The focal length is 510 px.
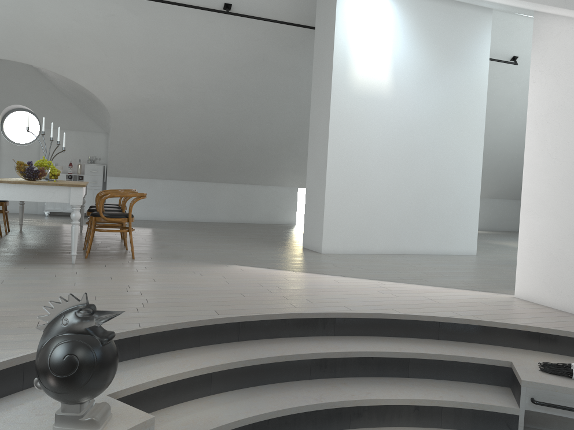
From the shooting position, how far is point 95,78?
28.2 ft

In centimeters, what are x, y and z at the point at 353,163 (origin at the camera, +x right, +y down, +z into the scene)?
(94, -72, 721)

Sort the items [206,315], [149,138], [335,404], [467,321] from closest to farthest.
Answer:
[335,404] → [206,315] → [467,321] → [149,138]

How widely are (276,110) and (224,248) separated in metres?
3.93

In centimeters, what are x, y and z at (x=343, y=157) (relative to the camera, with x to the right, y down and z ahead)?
(80, -80, 715)

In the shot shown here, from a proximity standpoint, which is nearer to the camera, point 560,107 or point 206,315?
point 206,315

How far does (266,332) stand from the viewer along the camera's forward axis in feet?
11.7

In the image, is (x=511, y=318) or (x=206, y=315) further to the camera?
(x=511, y=318)

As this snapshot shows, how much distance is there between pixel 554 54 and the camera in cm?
439

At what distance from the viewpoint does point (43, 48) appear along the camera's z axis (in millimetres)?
7924

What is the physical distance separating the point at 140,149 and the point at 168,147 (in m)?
0.56

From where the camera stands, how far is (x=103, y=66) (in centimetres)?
841

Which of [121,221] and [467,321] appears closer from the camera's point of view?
[467,321]

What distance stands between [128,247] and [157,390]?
13.4 ft

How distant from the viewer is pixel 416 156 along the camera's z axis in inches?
298

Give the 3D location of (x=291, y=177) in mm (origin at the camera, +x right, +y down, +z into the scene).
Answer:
(115, -890, 12006)

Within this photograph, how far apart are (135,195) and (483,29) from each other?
19.1 ft

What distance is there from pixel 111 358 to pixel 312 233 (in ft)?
17.7

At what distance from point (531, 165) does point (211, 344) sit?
3215 mm

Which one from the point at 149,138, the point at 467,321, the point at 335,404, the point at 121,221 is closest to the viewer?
the point at 335,404

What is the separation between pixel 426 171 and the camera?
301 inches

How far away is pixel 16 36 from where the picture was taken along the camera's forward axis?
767 cm

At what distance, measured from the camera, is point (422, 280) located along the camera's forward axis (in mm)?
5392
